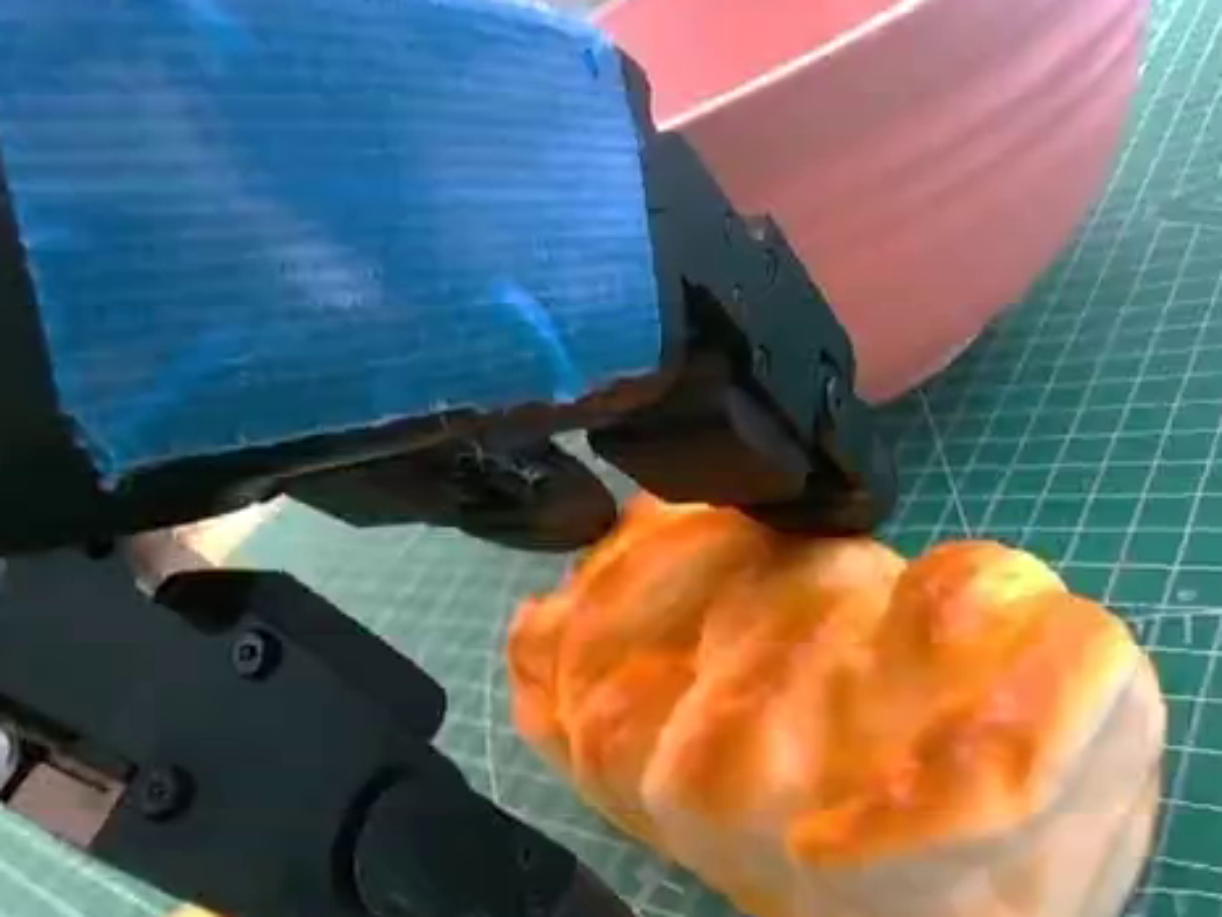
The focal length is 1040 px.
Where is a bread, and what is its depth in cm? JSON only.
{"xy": [873, 749], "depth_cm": 12.6}
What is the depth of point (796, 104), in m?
0.176
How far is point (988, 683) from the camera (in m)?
0.122
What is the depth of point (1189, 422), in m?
0.207
